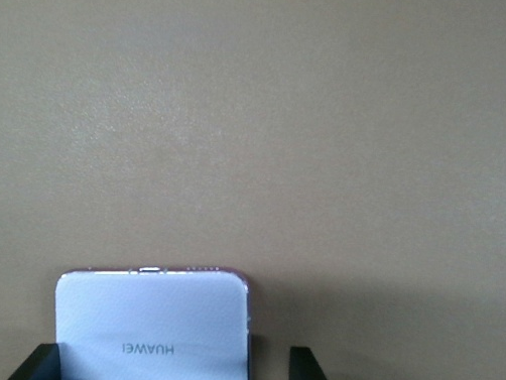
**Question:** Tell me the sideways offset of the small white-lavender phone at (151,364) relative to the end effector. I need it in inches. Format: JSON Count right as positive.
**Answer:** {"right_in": -0.3}

